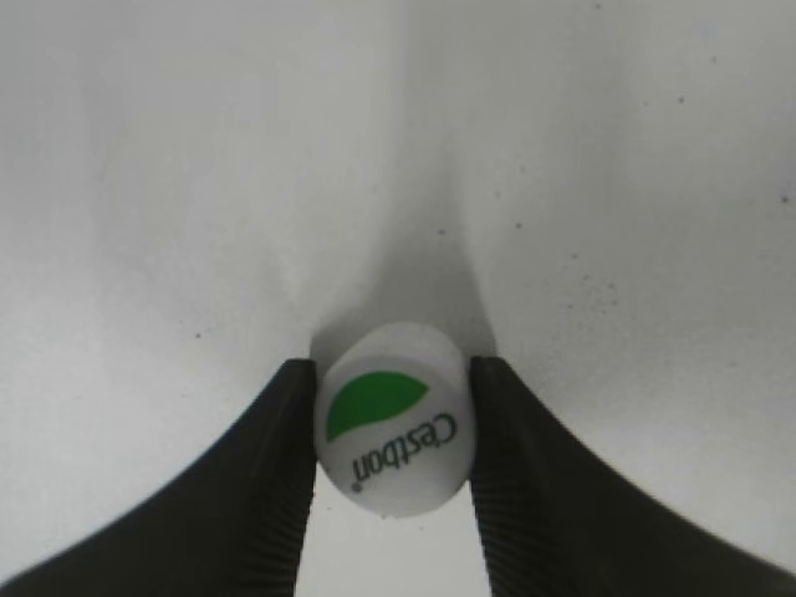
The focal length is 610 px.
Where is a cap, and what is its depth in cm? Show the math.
Position in the image: (394, 433)
Edges: (395, 323), (395, 518)
Size in the image = 518 - 323 = 195 px
Physical size: about 3.5 cm
Distance from the camera = focal length * physical size / size in the image = 610 * 3.5 / 195 = 10.9 cm
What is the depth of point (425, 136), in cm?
10.4
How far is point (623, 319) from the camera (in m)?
0.111
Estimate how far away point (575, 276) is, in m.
0.110
